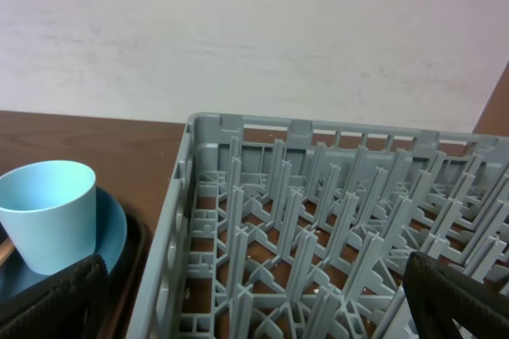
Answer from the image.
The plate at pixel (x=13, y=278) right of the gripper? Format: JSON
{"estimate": false}
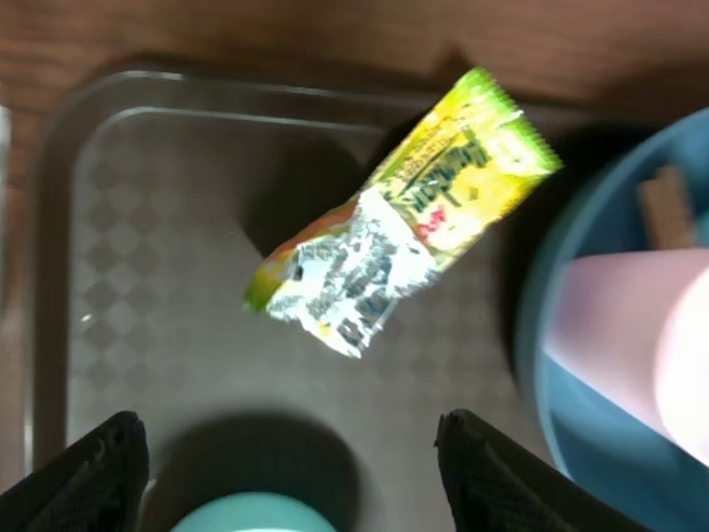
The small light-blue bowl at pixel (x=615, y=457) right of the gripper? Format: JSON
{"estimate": true}
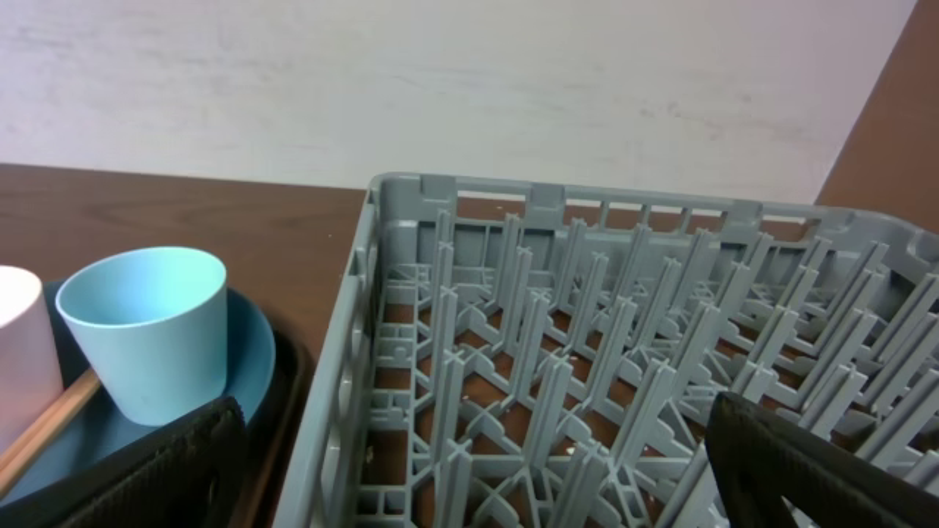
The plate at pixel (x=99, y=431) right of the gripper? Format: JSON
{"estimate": false}
